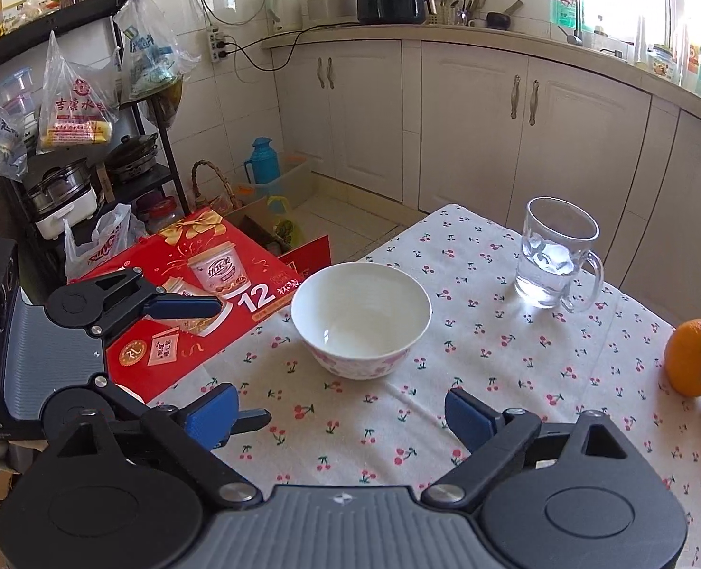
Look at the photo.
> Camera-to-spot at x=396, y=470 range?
About 0.227 m.
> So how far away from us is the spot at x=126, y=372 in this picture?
About 0.331 m.
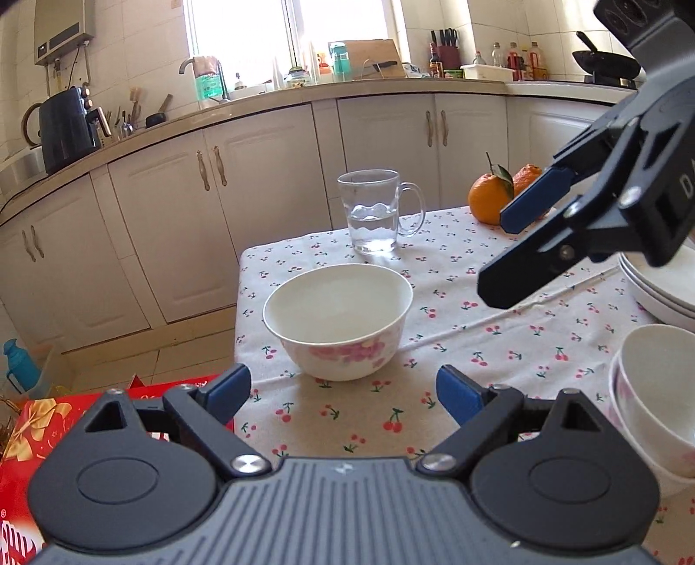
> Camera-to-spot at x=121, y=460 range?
About 0.048 m.
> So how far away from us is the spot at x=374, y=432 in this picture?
About 0.195 m.
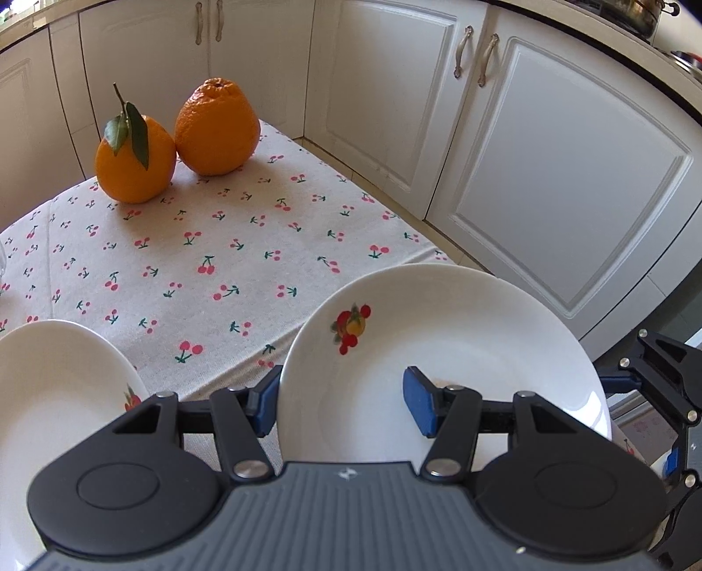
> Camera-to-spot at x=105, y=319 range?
About 0.173 m.
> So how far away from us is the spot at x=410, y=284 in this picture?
About 0.179 m.
